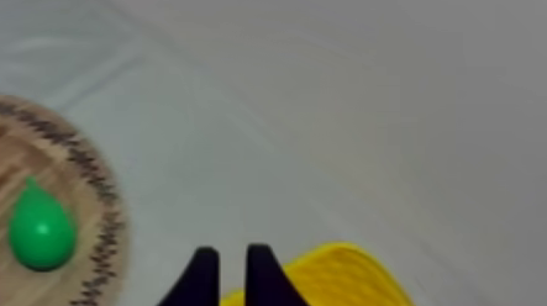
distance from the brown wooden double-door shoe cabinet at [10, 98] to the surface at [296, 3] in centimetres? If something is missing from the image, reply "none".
none
